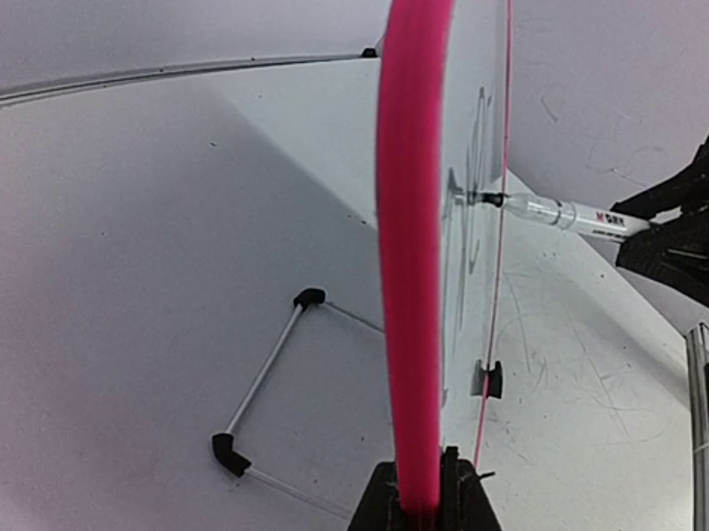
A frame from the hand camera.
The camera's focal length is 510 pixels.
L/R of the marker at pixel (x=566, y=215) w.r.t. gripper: right
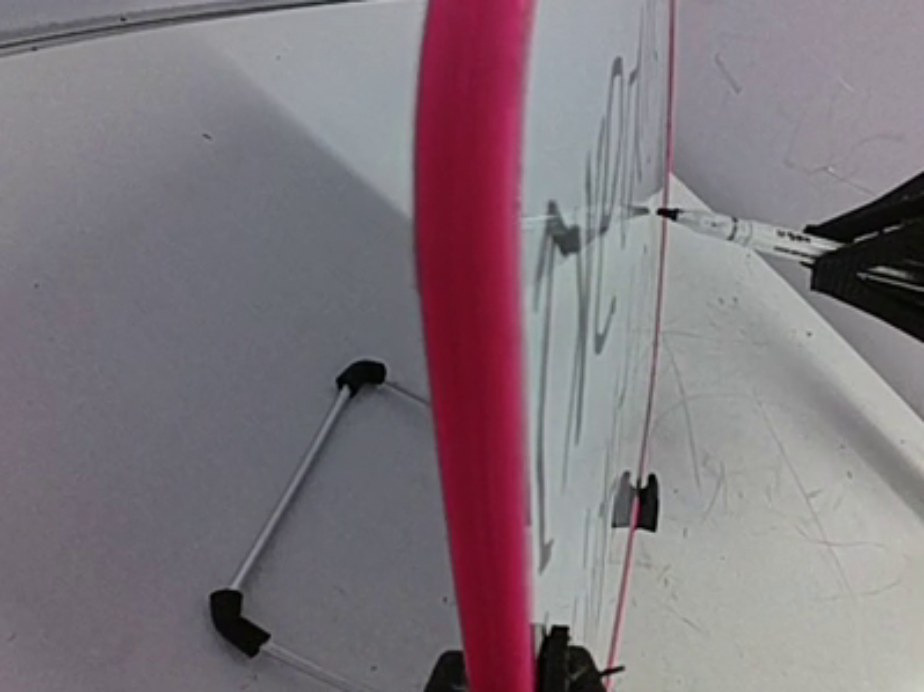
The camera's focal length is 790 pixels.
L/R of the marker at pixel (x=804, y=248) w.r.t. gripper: right
